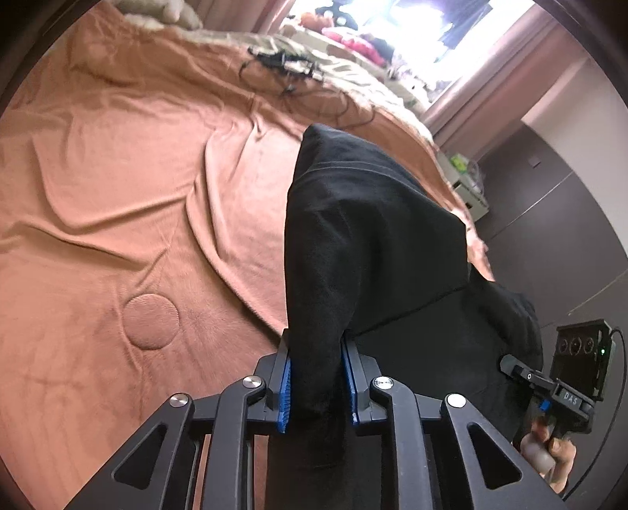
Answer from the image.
Q1. What depth does the camera see the surface at <403, 401> at?
[1] 62 millimetres
[2] 132 millimetres
[3] 193 millimetres
[4] 90 millimetres
A1. [1]

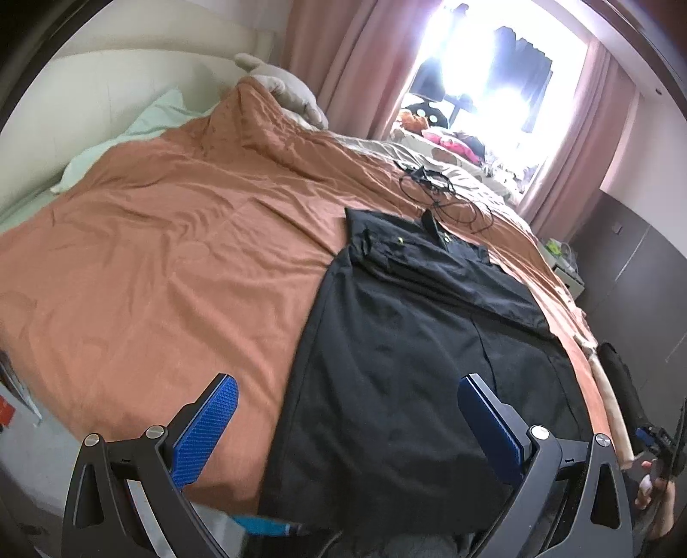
Q2. What depth does the camera see the surface at <316, 192> at?
[1] 444 millimetres
[2] 300 millimetres
[3] 972 millimetres
[4] 657 millimetres
A2. [4]

